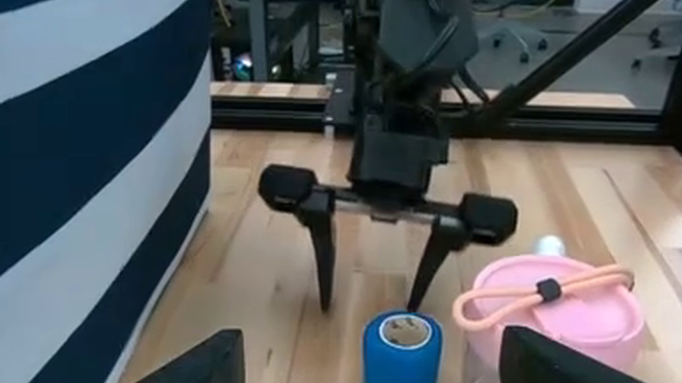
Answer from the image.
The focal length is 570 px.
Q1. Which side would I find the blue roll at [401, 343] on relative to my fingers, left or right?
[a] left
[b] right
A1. b

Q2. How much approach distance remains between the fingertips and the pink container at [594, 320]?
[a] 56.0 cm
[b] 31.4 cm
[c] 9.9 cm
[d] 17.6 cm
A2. d

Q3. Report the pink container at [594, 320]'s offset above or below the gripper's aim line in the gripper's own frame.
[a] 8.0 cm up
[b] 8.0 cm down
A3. b

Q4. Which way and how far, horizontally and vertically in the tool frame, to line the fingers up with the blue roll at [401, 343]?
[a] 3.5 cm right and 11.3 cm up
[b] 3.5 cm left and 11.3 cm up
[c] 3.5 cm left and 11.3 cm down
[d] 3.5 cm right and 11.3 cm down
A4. d

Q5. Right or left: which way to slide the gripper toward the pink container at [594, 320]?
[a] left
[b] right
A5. b

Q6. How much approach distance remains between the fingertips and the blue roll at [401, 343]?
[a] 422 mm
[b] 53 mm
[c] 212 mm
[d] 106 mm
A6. c

